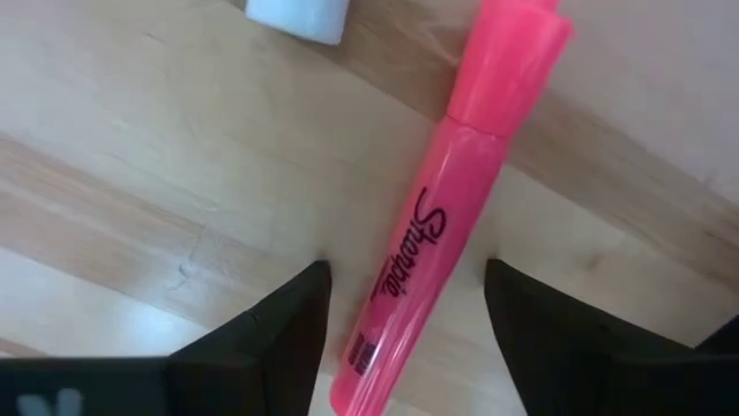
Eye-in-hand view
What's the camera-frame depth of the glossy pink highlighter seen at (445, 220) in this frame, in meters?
0.084 m
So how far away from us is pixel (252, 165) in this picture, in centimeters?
9.1 cm
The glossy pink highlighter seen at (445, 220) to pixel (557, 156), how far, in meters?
0.032 m
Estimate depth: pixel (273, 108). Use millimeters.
85 mm
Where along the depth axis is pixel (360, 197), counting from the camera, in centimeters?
9.5 cm
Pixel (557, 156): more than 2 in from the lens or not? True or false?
true
